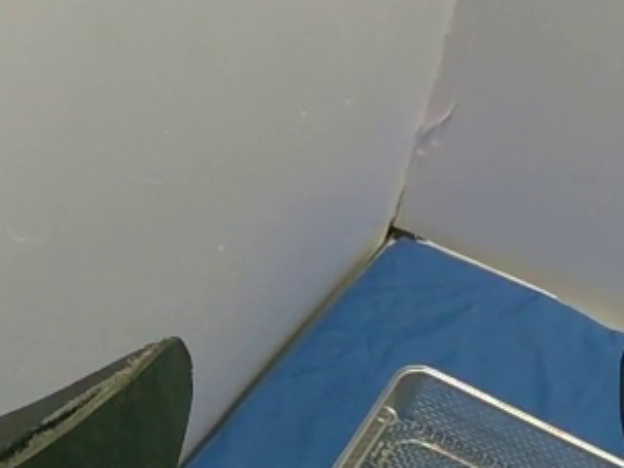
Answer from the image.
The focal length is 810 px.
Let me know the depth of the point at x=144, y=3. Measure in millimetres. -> 376 mm.
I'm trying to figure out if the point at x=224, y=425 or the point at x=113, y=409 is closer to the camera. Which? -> The point at x=113, y=409.
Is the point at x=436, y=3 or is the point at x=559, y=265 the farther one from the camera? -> The point at x=559, y=265.
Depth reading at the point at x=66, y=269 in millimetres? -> 412 mm.
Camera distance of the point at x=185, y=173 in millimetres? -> 476 mm.
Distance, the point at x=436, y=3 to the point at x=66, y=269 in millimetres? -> 480 mm.
